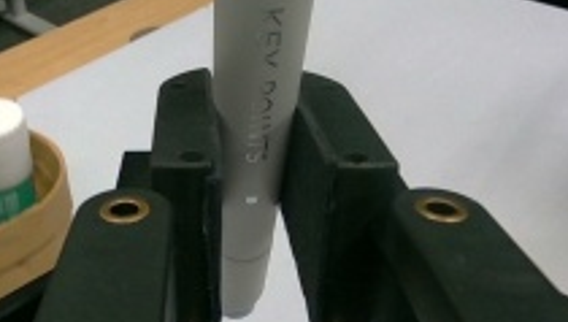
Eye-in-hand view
Query: Measured from the camera, is the surface at column 258, row 320 farther than the white marker near column 261, row 93? Answer yes or no.
Result: yes
Query: Measured from the camera, is the surface at column 545, row 261 farther than the surface at column 36, row 52? Answer yes or no.
Result: no
Query: Measured from the camera, is the surface at column 344, row 47 farther than the surface at column 301, row 117? Answer yes or no.
Result: yes
Query: Measured from the camera, is the surface at column 504, row 60 farther than the surface at column 182, row 123? Answer yes or no.
Result: yes
Query: I'd like to know the distance between the white marker near column 261, row 93 and the surface at column 258, row 320.
Result: about 0.200 metres
